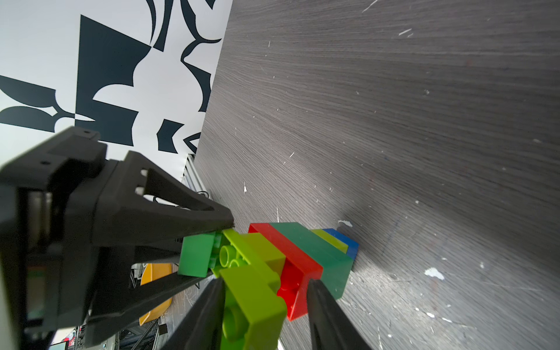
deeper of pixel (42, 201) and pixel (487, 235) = Pixel (487, 235).
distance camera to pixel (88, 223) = 9 cm.
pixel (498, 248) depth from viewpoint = 12 cm.
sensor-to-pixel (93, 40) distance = 47 cm.
